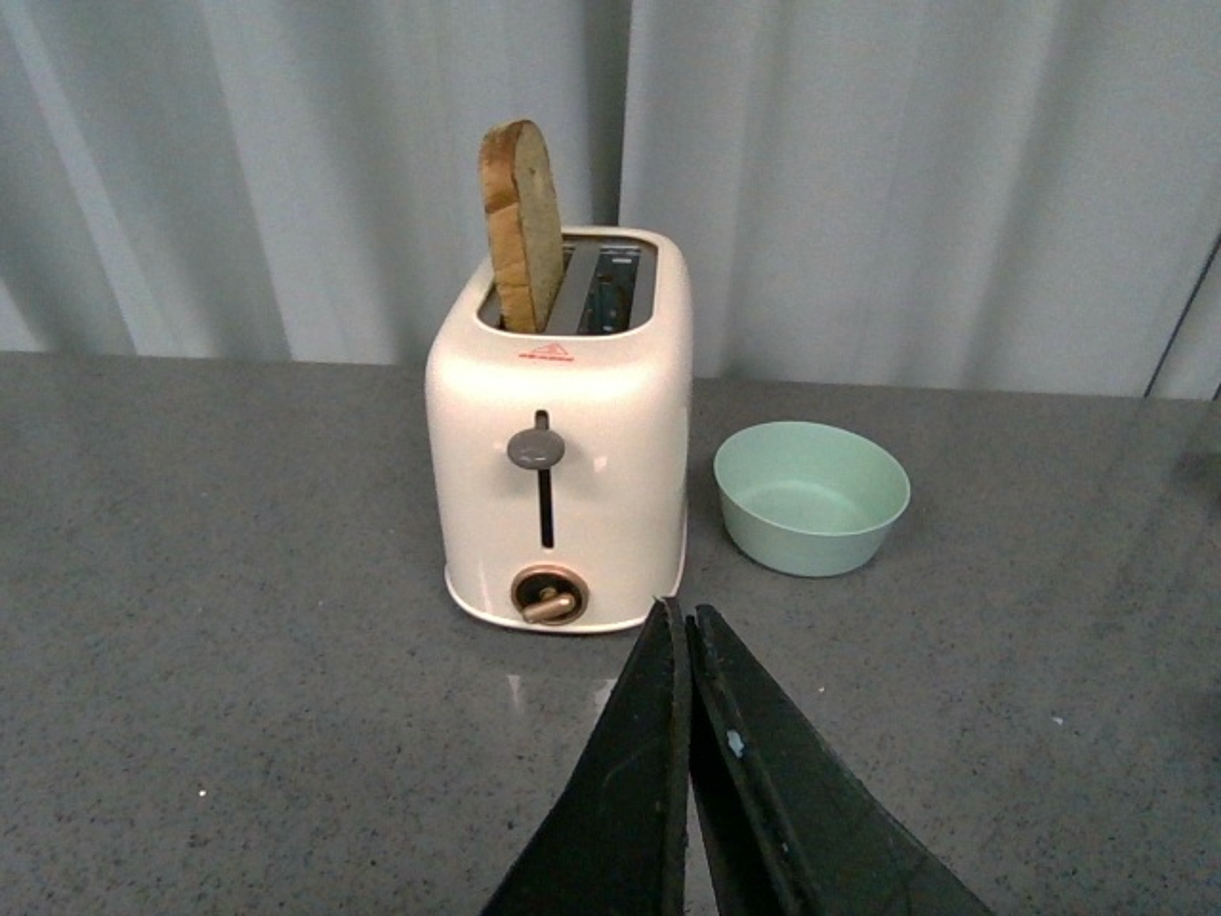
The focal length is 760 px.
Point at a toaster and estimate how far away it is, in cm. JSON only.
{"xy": [558, 428], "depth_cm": 32.7}
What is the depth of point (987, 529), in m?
0.506
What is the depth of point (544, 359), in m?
0.333
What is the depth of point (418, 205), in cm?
61.9
